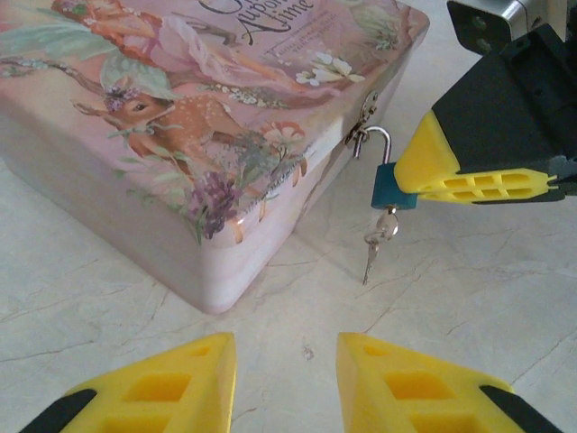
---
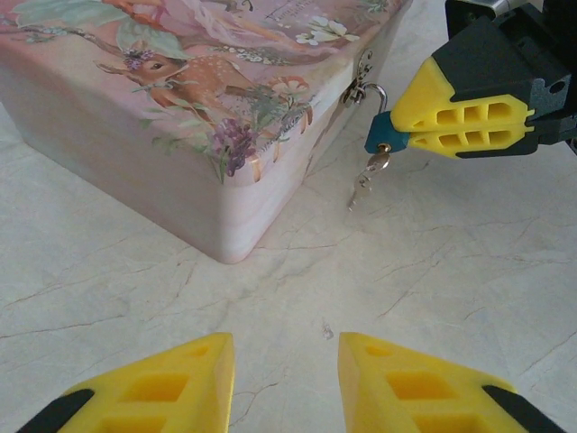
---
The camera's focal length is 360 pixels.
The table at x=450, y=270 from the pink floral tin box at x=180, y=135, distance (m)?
approx. 0.180 m
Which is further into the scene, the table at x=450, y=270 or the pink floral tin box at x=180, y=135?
the table
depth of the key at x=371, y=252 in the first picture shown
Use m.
approx. 0.215 m
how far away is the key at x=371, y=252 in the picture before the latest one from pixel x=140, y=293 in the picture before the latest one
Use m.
approx. 0.133 m
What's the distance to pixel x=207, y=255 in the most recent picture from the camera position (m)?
approx. 0.203 m
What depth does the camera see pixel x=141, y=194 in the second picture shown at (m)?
approx. 0.190 m
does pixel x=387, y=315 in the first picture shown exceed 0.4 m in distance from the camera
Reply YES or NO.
NO
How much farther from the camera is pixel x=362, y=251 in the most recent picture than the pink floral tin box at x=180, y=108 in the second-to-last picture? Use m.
0.072 m
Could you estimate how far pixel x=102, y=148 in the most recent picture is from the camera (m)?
approx. 0.176 m
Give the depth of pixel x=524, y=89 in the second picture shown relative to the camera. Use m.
approx. 0.157 m
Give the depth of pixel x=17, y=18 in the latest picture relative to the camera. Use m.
approx. 0.164 m
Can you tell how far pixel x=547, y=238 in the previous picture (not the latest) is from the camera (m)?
approx. 0.260 m
